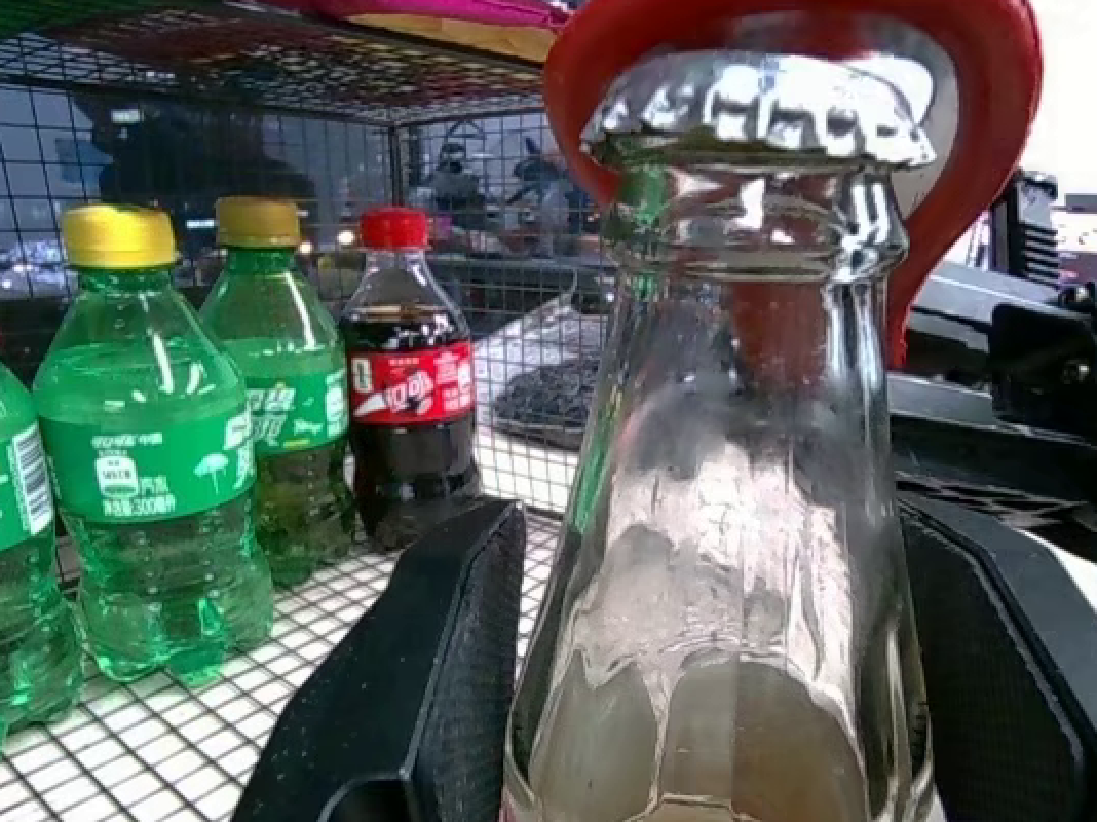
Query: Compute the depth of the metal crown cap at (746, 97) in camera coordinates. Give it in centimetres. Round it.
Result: ~7 cm
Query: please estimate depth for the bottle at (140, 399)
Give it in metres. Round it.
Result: ~0.26 m
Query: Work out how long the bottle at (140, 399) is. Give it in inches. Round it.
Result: ~7 in
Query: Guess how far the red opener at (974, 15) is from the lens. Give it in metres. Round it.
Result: ~0.07 m
